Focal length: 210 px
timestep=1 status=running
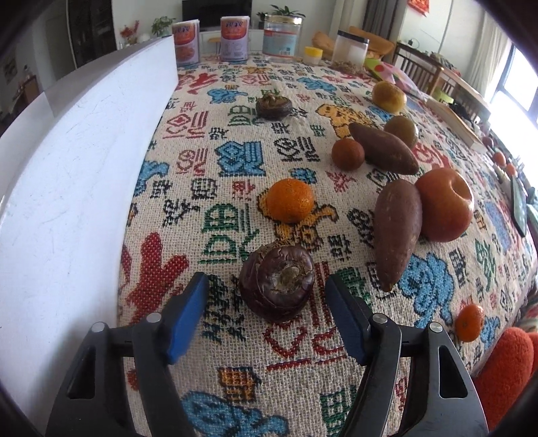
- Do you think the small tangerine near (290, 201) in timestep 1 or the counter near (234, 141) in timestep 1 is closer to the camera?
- The small tangerine.
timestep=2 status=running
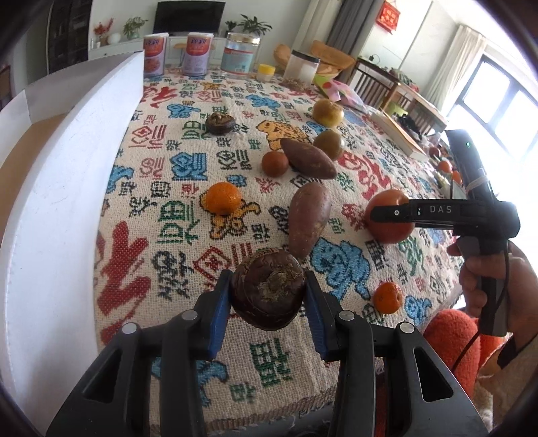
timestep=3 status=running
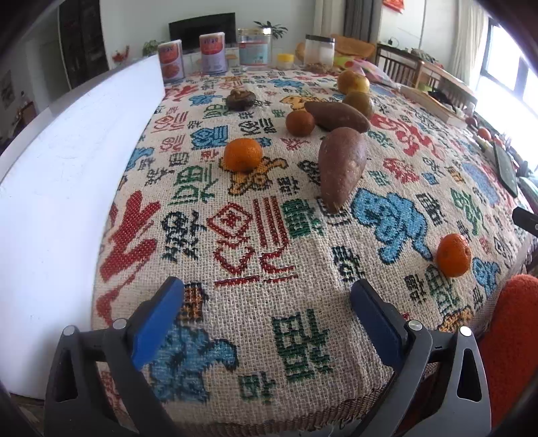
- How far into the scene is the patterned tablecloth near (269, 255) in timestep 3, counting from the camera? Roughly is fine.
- Around 5 inches.
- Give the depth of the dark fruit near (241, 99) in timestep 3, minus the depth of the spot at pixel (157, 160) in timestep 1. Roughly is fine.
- 3 inches.
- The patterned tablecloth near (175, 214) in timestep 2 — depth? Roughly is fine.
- Around 7 inches.
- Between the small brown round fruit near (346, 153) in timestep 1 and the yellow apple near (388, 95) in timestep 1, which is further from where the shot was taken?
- The yellow apple.
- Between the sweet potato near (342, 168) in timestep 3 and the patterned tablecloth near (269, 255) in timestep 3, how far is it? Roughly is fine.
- Around 3 inches.
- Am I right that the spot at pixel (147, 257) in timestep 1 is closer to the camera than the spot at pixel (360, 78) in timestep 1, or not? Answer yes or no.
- Yes.
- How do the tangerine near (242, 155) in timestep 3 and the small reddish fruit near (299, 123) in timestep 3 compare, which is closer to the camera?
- The tangerine.
